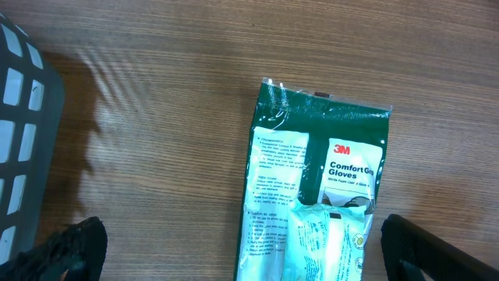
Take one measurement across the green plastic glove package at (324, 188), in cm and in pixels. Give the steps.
Actual size ≈ 12.7 cm
Edges: (245, 178), (376, 196)
Apparent size = √((376 − 245)² + (196 − 178)²) = 132 px
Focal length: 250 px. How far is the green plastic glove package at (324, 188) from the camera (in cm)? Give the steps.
Distance from the camera = focal length × actual size / apparent size = 250 × 12.7 / 132 = 24.1 cm
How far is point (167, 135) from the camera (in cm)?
23.8
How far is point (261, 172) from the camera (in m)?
0.230
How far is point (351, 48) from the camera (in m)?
0.264
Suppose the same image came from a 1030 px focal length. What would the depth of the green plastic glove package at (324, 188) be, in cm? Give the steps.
Distance from the camera = focal length × actual size / apparent size = 1030 × 12.7 / 132 = 99.1 cm
